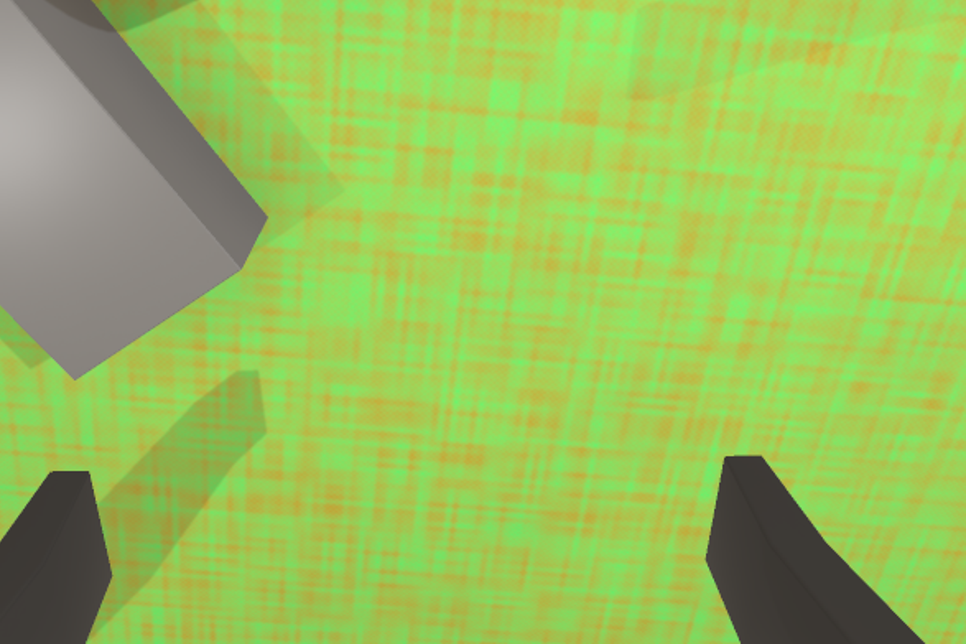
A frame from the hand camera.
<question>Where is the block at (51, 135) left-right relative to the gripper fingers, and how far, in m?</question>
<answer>0.094 meters left</answer>
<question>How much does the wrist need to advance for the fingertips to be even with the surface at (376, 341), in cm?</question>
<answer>approximately 15.6 centimeters</answer>
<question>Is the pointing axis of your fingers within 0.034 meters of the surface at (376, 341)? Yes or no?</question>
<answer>no</answer>
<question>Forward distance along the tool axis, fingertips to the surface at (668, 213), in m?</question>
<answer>approximately 0.155 meters</answer>
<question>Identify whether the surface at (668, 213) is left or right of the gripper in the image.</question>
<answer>right</answer>
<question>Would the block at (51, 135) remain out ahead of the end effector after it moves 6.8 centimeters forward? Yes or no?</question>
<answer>yes</answer>
